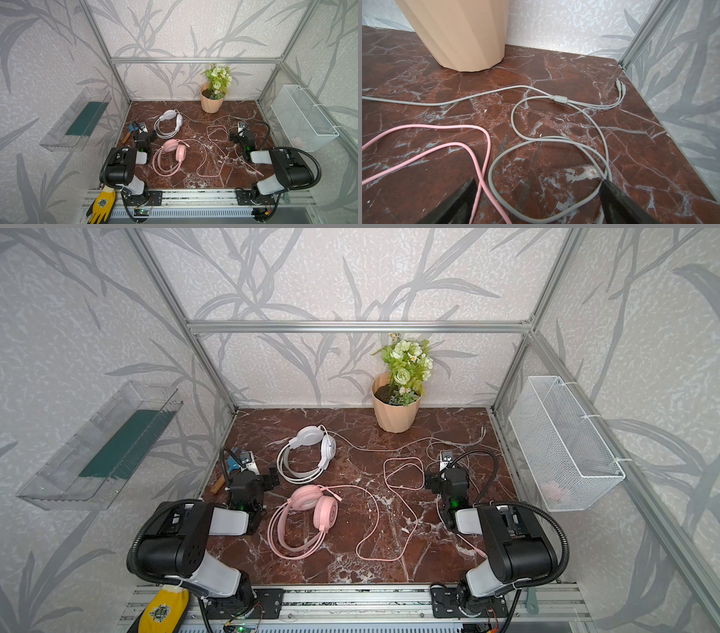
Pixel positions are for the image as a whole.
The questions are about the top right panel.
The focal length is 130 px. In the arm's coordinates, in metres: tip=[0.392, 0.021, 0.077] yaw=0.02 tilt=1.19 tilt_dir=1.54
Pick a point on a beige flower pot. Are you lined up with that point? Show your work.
Beige flower pot: pixel (462, 38)
Spot straight below the gripper: (528, 201)
Gap right in the image ≈ -0.120 m
Gap up in the image ≈ 0.202 m
Image right, in the arm's axes = (cos(yaw), sin(yaw)) = (cos(0.02), sin(0.02)) = (1.000, 0.020)
Image up, in the arm's axes = (-sin(yaw), cos(yaw)) = (-0.020, 1.000)
Move = gap right * image right + gap up * image up = -0.120 * (1.000, 0.020) + 0.202 * (-0.020, 1.000) = (-0.124, 0.200) m
Target = tip + move = (0.392, 0.021) + (-0.124, 0.200) = (0.268, 0.221) m
Length of the move = sqrt((-0.124)^2 + 0.200^2) = 0.235 m
Lined up (within 0.02 m)? 0.235 >= 0.02, so no
